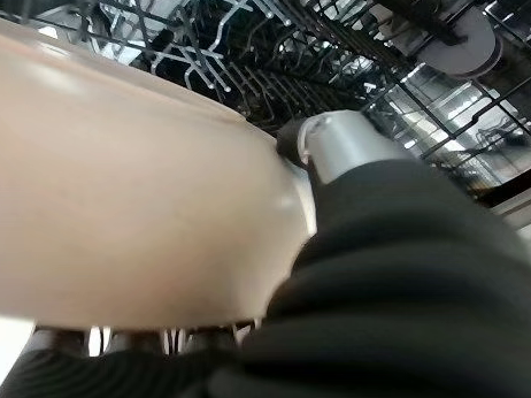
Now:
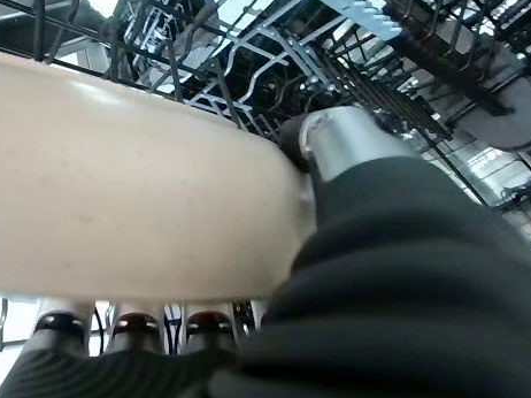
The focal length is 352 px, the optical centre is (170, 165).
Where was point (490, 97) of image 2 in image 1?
[445, 28]
